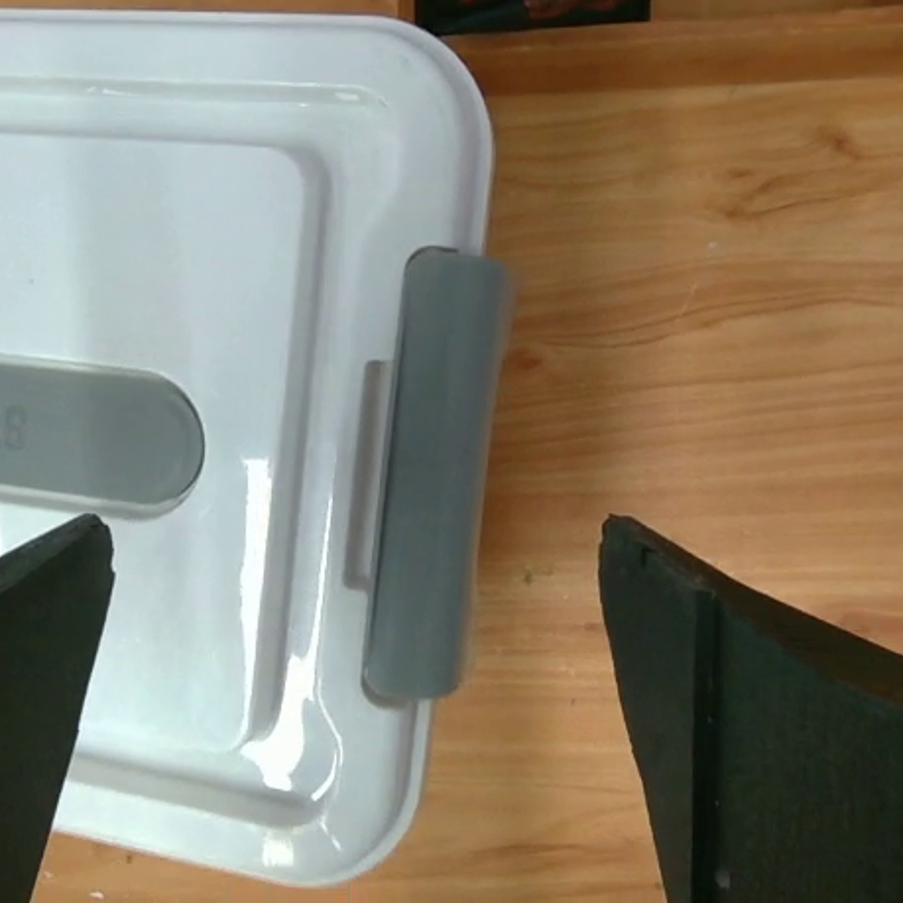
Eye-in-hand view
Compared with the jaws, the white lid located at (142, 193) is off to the left.
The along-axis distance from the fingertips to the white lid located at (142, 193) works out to 9.4 centimetres.
